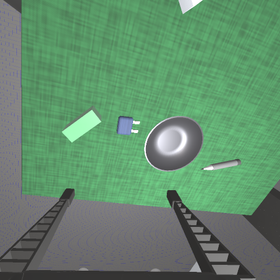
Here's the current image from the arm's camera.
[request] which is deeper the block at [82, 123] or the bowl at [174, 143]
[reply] the bowl
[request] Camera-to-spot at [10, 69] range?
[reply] 28.3 inches
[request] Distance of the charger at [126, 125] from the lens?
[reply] 13.5 inches
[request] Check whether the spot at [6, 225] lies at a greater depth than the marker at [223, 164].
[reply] yes
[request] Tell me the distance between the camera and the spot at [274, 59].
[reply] 15.0 inches
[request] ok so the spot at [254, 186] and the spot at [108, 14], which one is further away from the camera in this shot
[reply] the spot at [254, 186]
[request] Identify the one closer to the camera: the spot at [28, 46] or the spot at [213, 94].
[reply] the spot at [28, 46]
